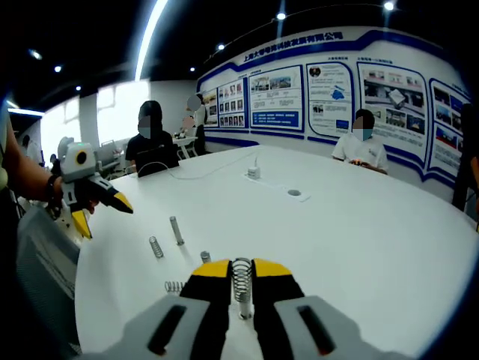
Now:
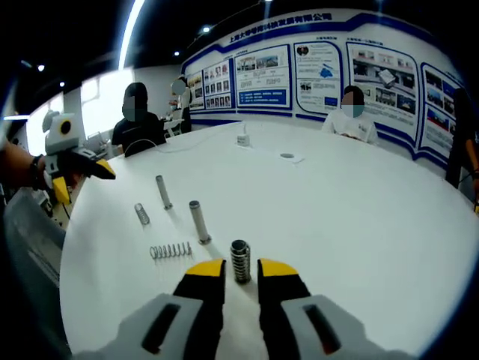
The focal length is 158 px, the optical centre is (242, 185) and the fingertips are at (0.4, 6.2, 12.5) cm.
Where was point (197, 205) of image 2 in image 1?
[207, 256]
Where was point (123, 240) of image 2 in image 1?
[139, 269]
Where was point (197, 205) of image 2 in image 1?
[208, 256]
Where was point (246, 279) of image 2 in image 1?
[248, 315]
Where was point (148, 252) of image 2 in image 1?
[163, 285]
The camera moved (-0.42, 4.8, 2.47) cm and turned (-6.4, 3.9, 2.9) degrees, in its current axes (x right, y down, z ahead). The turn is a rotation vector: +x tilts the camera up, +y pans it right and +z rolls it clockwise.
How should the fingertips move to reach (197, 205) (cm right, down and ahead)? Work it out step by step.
Same point in image 1: (207, 256)
Lens distortion: too large to triangulate
Depth by eye ≈ 15.6 cm
Right of the camera ≈ -4.6 cm
Down from the camera ≈ 2.0 cm
From the fingertips = (right, down, depth) - fingertips = (-4.6, 2.0, 15.6) - (0.4, 6.2, 12.5) = (-5.0, -4.2, 3.1) cm
Between the fingers? no
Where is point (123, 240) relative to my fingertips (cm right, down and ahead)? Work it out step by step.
Same point in image 1: (139, 269)
Lens distortion: too large to triangulate
Depth by eye ≈ 17.7 cm
Right of the camera ≈ -17.8 cm
Down from the camera ≈ 8.3 cm
From the fingertips = (right, down, depth) - fingertips = (-17.8, 8.3, 17.7) - (0.4, 6.2, 12.5) = (-18.2, 2.1, 5.2) cm
Between the fingers? no
